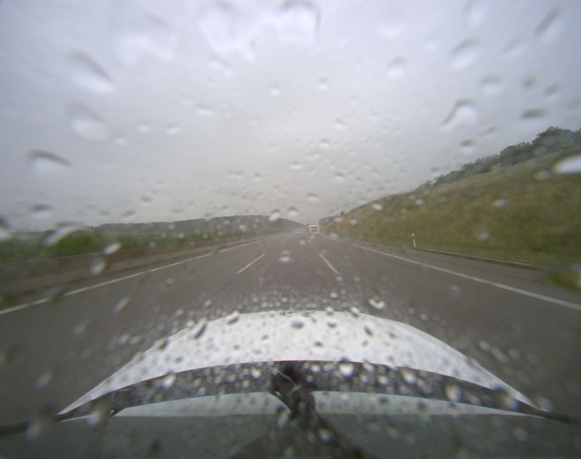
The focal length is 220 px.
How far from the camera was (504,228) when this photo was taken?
1361 centimetres

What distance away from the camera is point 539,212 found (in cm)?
1282

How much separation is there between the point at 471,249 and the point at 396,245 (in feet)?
18.5

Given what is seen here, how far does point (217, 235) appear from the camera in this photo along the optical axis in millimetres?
20858

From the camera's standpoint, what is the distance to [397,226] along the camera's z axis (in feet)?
95.3

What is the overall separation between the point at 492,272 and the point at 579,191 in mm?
10873

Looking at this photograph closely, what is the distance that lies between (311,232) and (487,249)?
35135mm

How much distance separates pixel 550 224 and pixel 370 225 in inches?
1176

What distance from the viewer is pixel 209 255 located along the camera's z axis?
14030 millimetres

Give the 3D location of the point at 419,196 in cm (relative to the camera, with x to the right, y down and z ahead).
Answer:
(2034, -505, 3535)

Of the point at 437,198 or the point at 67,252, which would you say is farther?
the point at 437,198

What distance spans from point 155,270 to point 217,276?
3373 mm

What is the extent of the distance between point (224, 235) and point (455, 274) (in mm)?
20571

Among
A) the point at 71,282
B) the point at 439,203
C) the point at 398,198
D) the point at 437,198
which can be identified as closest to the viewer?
the point at 71,282

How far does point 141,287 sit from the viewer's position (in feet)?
19.7

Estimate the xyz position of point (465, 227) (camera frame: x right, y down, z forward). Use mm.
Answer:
(13231, -69, 16778)

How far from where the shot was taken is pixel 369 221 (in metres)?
45.7

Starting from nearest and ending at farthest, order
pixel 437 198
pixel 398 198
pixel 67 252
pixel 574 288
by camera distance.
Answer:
pixel 574 288
pixel 67 252
pixel 437 198
pixel 398 198

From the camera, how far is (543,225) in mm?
11537

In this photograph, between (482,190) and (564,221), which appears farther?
(482,190)

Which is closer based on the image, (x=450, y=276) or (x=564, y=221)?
(x=450, y=276)

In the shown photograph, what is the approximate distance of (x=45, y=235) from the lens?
7.62 m

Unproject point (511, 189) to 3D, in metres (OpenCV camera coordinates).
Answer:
(17.40, -3.05, 17.43)
